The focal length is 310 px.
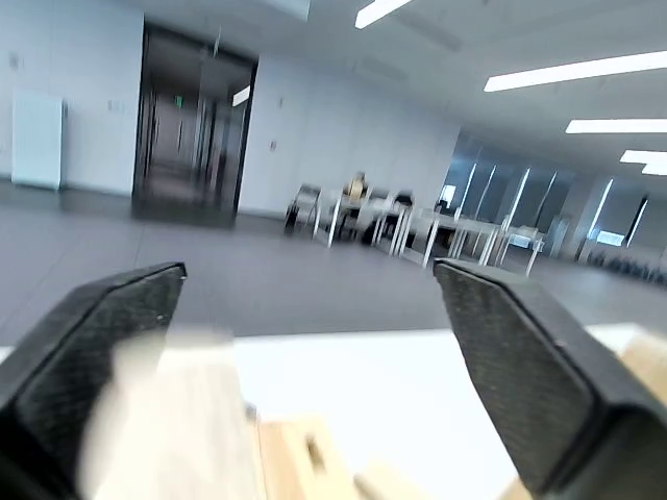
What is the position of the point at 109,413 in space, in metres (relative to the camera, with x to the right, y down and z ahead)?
(-0.048, 0.034, 0.070)

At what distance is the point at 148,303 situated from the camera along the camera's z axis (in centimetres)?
8.2

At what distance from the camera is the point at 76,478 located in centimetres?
6.1

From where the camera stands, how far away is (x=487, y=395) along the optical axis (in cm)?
7.3

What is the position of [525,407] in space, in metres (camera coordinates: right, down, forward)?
(0.038, 0.029, 0.061)

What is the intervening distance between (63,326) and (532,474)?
92 millimetres

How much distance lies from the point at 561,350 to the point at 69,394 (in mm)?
86

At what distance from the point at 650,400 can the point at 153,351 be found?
10.6 centimetres

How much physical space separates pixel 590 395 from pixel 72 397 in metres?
0.087

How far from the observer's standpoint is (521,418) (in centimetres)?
6.3

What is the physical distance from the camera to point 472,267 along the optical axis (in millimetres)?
82

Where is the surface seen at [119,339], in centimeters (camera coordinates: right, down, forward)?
(-4.7, 1.8, 7.2)

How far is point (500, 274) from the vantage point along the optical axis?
0.074 m

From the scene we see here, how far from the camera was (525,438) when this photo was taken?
0.204ft

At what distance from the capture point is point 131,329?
76mm

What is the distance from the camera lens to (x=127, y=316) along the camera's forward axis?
0.241 ft

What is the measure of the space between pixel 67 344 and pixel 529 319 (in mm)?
84
